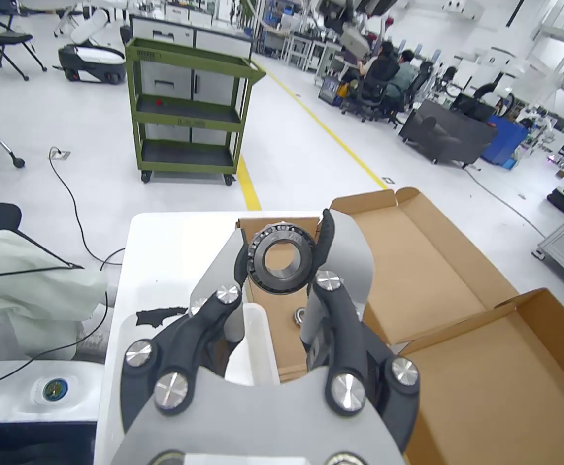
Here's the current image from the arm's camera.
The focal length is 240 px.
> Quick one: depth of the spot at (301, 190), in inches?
78.1 in
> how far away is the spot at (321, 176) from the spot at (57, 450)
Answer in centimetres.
225.3 cm
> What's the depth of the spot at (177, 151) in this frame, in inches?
63.2 in
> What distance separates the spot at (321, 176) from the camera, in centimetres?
226.0 cm
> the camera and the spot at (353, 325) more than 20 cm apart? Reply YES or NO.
NO
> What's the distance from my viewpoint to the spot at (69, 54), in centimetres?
218.0 cm
